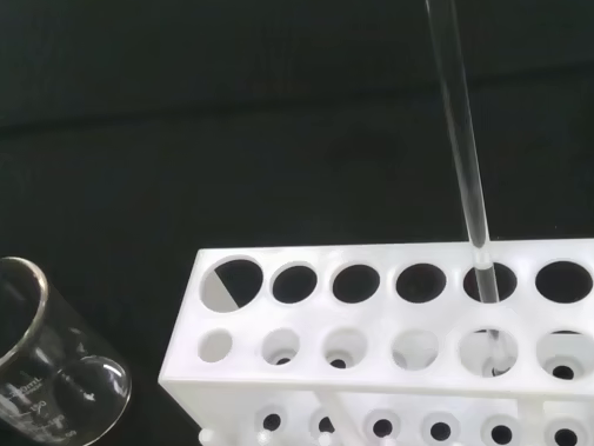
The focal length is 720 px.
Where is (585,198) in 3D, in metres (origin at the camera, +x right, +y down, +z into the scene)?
(0.167, -0.014, 0.414)

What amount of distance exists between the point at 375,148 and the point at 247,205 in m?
0.10

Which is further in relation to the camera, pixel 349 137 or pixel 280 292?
pixel 349 137

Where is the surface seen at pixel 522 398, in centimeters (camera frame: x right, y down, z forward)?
(8.3, 6.5, 26.5)

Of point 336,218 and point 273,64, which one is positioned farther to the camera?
point 273,64

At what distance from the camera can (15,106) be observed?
0.63m

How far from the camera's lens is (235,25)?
624 mm

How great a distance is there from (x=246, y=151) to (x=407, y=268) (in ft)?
0.77

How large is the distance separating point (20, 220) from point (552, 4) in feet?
1.38

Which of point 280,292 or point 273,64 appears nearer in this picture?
point 280,292

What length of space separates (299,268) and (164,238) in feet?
0.57

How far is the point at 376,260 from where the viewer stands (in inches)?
12.45

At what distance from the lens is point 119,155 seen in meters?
0.55

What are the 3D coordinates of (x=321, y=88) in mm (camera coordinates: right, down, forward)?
(19, -101, 540)

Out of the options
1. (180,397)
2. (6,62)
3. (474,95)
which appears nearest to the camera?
(180,397)

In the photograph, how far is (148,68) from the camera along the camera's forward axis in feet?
2.02

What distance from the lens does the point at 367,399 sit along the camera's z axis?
0.36 meters

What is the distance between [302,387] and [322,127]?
0.26 m

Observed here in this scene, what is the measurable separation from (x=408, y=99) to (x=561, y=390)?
291 millimetres

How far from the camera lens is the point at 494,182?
1.440 feet

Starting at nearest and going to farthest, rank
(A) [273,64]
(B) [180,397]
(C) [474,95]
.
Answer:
(B) [180,397], (C) [474,95], (A) [273,64]

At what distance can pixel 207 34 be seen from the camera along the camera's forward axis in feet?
2.05

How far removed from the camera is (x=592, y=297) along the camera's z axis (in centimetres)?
27.6
